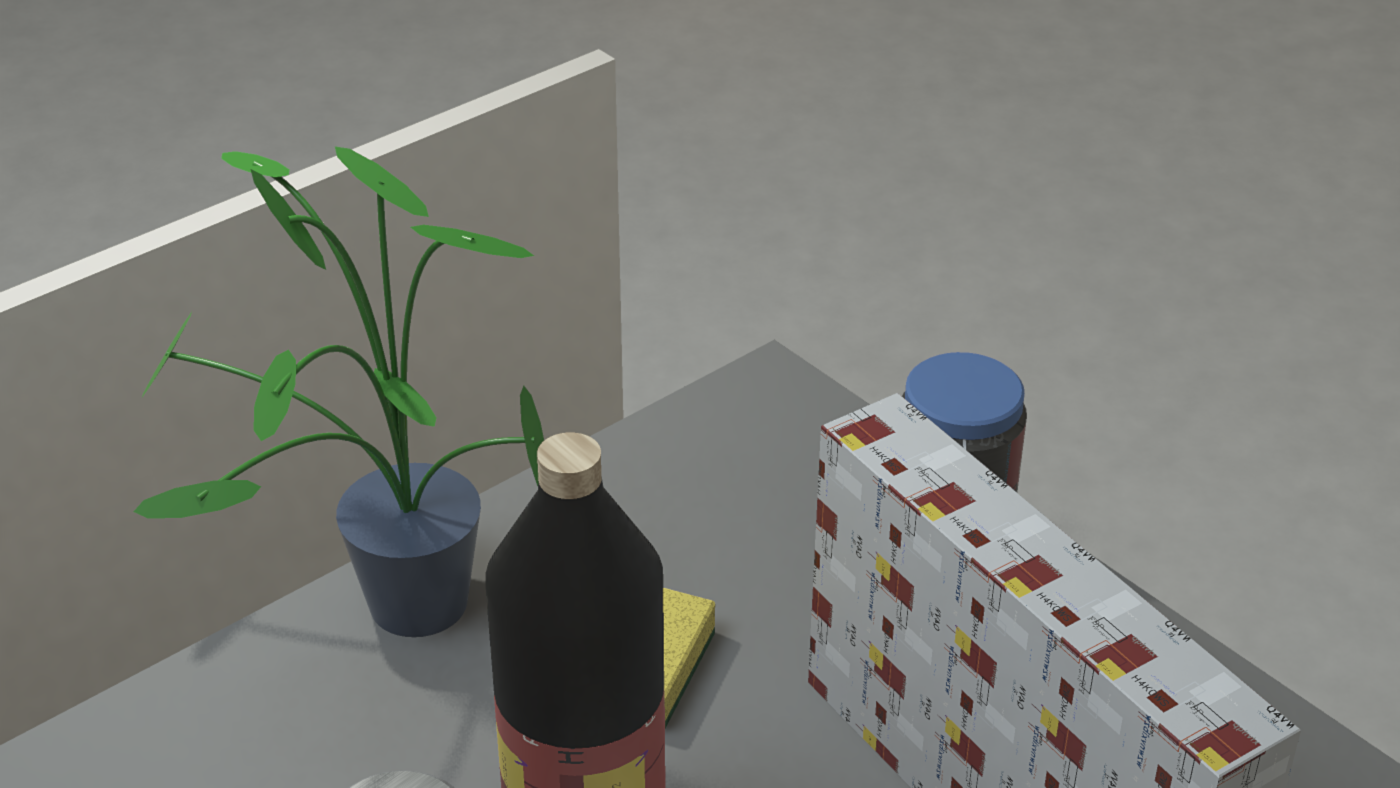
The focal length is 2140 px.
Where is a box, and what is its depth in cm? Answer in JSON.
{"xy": [1005, 635], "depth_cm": 110.6}
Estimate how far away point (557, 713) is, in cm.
105.6
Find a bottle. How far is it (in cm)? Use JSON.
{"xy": [577, 634], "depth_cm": 102.2}
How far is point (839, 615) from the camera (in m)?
1.254
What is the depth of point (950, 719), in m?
1.185
